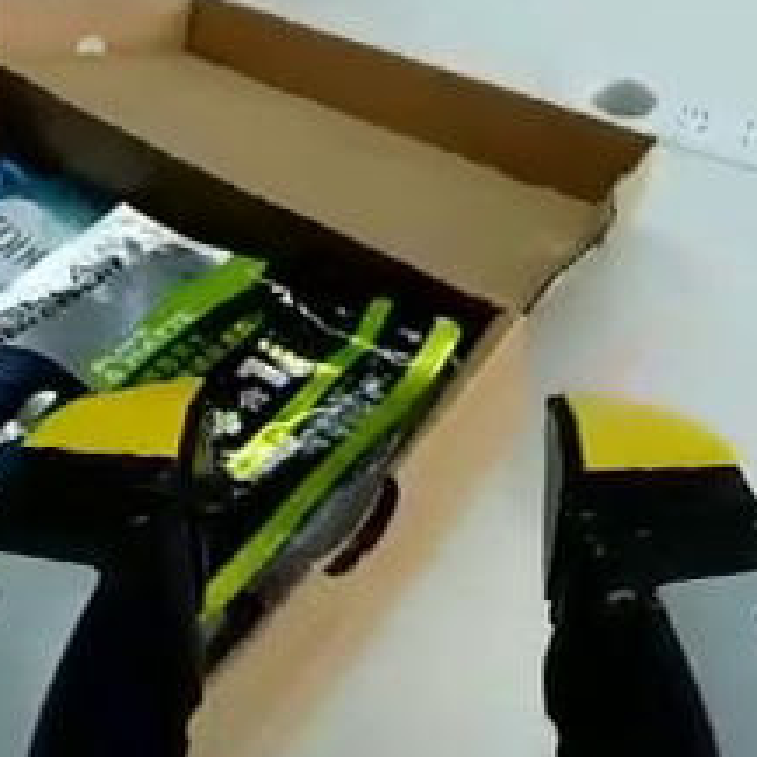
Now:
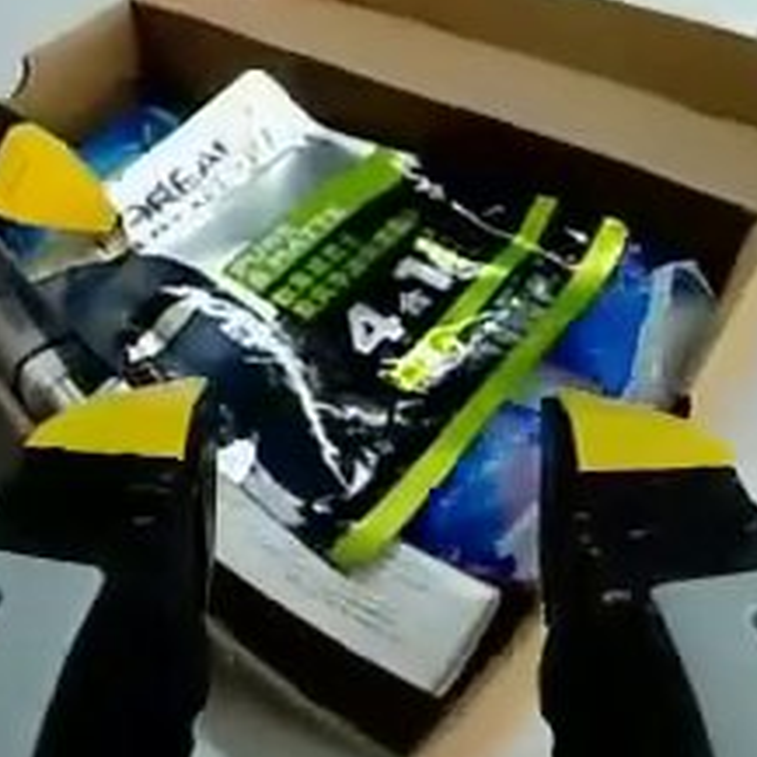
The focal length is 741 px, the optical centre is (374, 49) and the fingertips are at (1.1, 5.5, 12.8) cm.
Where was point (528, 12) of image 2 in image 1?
[358, 75]
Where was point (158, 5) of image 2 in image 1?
[5, 65]
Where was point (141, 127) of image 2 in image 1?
out of view
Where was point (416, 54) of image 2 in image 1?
[247, 117]
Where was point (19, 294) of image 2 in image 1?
out of view
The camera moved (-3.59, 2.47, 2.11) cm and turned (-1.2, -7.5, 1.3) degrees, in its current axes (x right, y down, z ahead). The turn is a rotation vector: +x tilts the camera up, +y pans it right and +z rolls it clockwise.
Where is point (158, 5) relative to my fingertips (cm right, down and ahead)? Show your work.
Same point in image 1: (5, 65)
Lens distortion: too large to triangulate
Depth ≈ 32.7 cm
Right of the camera ≈ -9.8 cm
Down from the camera ≈ -2.0 cm
Offset = (right, down, depth) - fingertips = (-9.8, -2.0, 32.7) - (1.1, 5.5, 12.8) = (-10.9, -7.5, 19.9) cm
If I closed now, would that point be between the fingertips? no
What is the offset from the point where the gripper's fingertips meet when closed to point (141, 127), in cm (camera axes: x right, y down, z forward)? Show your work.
Same point in image 1: out of view, so can't triangulate
Depth ≈ 34.4 cm
Right of the camera ≈ -11.2 cm
Down from the camera ≈ 3.8 cm
Offset = (right, down, depth) - fingertips = (-11.2, 3.8, 34.4) - (1.1, 5.5, 12.8) = (-12.3, -1.7, 21.6) cm
If I closed now, would that point be between the fingertips? no
